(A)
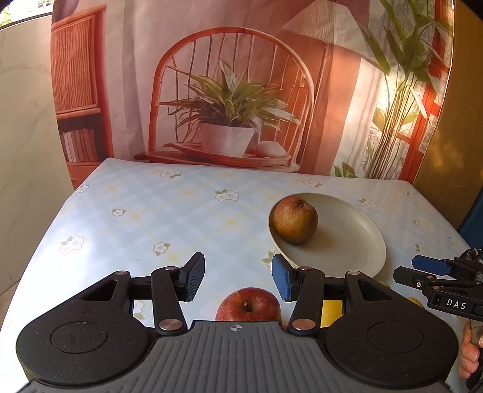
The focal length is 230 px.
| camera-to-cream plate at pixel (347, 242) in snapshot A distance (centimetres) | 32.9 |
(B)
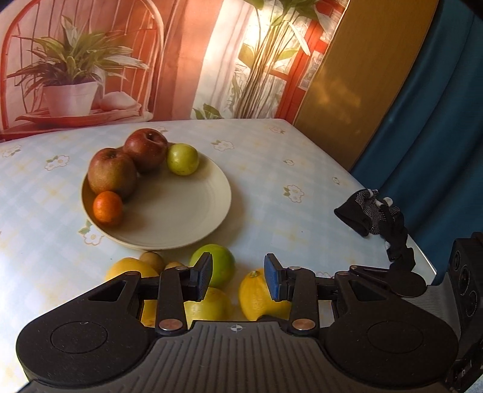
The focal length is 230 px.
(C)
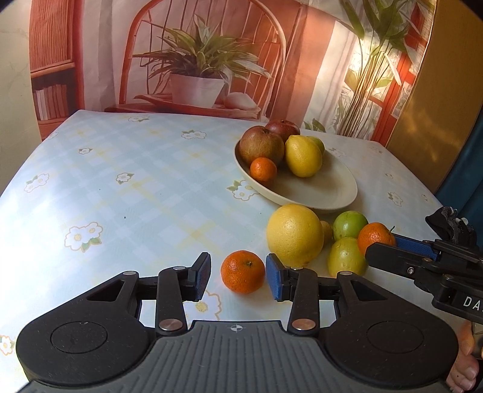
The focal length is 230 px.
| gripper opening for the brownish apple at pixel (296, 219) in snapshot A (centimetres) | 6.6 |
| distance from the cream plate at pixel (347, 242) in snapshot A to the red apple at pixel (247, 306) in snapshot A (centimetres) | 22.5 |
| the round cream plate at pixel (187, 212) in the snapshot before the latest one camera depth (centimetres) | 27.9 |
